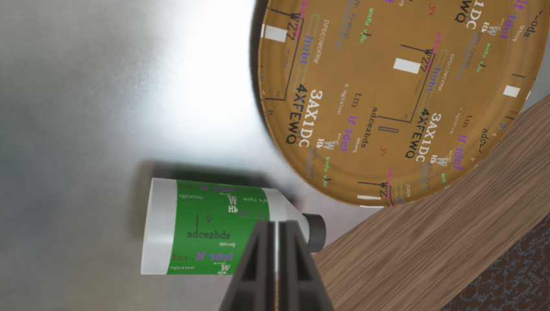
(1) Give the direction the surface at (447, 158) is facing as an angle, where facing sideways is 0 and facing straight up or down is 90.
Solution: about 68°
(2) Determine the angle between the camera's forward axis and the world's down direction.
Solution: about 28°
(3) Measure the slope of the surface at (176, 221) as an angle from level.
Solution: about 37°
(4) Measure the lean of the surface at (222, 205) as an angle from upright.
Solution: about 30°
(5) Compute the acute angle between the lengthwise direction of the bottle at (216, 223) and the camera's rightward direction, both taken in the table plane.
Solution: about 14°
